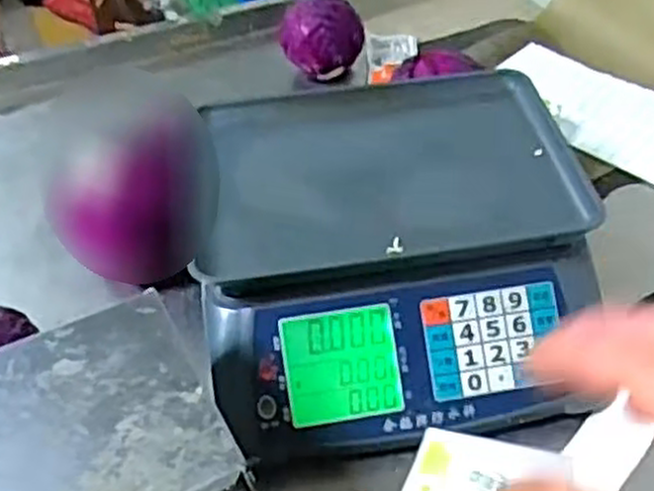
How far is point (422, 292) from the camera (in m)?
0.64
